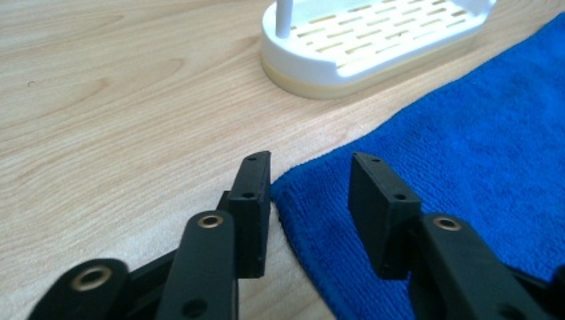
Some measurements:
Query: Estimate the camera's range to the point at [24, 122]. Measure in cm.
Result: approx. 13.6 cm
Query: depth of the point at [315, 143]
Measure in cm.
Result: approx. 14.1 cm
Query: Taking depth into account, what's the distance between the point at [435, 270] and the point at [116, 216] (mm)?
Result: approx. 111 mm
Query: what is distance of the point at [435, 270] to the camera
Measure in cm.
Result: approx. 5.7 cm
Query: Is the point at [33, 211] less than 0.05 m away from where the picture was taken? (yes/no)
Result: no
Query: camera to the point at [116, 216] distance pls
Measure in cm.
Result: approx. 11.3 cm
